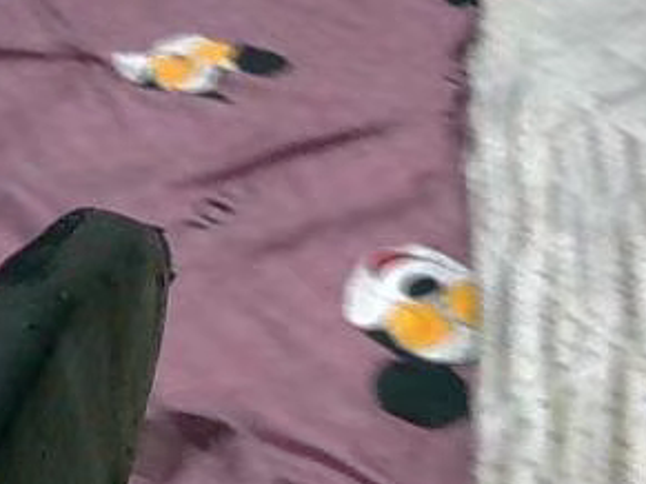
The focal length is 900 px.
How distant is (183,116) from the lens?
671 mm

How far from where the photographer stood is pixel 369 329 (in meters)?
0.515

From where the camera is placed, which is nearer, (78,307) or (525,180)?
(78,307)

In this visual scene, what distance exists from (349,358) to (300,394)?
0.121ft

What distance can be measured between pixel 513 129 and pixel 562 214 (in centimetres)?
10.5

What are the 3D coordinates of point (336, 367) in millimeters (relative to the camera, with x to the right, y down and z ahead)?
(8, 67, 492)

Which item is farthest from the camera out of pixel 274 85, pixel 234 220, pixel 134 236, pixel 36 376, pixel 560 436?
pixel 274 85

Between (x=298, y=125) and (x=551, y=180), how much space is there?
0.189 meters

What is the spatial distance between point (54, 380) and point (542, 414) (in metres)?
0.455

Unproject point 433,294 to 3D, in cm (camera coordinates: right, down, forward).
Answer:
(6.8, 3.1, 54.1)

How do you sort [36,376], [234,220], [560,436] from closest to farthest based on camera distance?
[36,376], [560,436], [234,220]

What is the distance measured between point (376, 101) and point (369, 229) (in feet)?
0.482

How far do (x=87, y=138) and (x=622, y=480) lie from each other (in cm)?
42.3

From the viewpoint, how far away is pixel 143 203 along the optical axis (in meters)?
0.601

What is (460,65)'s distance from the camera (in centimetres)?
73.4

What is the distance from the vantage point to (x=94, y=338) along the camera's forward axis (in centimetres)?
8.0

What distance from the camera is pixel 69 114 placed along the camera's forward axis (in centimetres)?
68.0

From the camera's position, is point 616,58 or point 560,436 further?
point 616,58

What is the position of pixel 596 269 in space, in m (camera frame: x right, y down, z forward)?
(0.179, 0.018, 0.578)

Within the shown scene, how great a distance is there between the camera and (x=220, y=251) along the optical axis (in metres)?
0.561

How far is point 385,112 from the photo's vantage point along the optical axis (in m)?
0.666

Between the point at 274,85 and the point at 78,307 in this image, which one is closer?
the point at 78,307

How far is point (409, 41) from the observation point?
0.755 metres
